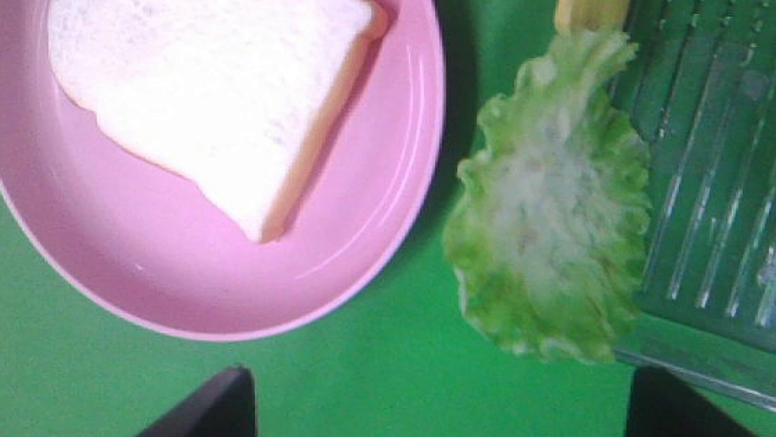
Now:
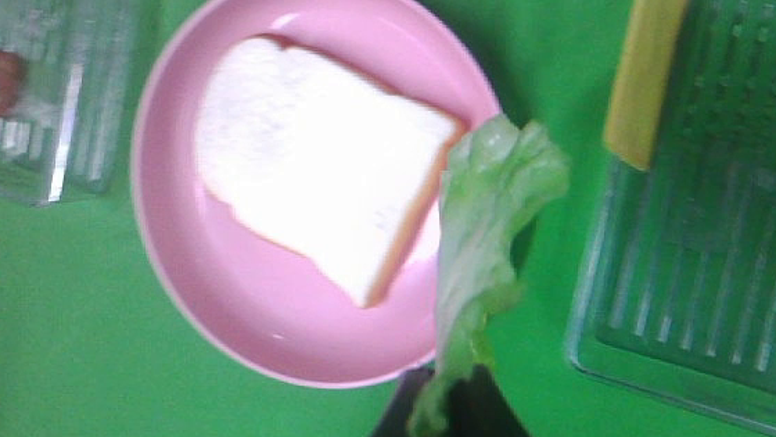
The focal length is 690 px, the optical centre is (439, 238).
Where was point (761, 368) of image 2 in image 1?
[732, 313]
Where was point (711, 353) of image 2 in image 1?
[673, 295]
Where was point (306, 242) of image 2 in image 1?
[188, 158]
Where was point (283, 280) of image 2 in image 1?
[166, 207]
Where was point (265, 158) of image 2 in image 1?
[132, 51]
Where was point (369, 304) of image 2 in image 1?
[267, 238]
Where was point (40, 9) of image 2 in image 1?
out of view
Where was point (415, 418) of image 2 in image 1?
on the gripper
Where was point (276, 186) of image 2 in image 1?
[147, 87]
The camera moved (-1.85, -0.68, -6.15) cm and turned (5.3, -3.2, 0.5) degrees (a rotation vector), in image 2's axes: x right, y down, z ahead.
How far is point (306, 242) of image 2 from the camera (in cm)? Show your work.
Match in image 1: (188, 158)
Lens distortion: small
Without the rotation = (188, 158) rotated by (-5.3, 3.2, -0.5) degrees = (232, 225)
Parallax in x = 232 - 306 = -74 px
Pixels from centre = 232 - 439 = -207 px
Depth = (focal length * move right - pixels from centre * move ahead) / parallax = (690 * (-1.85) - (-207) * (-6.15)) / (-74) = (-1276.5 - 1273.05) / (-74) = -2549.55 / (-74) = 34.5 cm
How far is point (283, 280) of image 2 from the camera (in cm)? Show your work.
Match in image 1: (166, 207)
Lens distortion: small
Without the rotation = (166, 207) rotated by (-5.3, 3.2, -0.5) degrees = (210, 273)
Parallax in x = 210 - 283 = -73 px
Pixels from centre = 210 - 439 = -229 px
Depth = (focal length * move right - pixels from centre * move ahead) / parallax = (690 * (-1.85) - (-229) * (-6.15)) / (-73) = (-1276.5 - 1408.35) / (-73) = -2684.85 / (-73) = 36.8 cm
